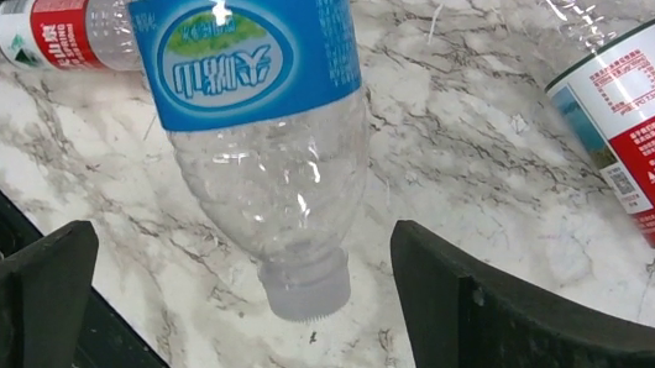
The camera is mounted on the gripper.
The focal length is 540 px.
> How far forward is the blue label at (244,37), measured from the fingertips along where the gripper points? A rough figure will do.
3 cm
> Gripper aimed at the blue label at (244,37), within 3 cm?
no
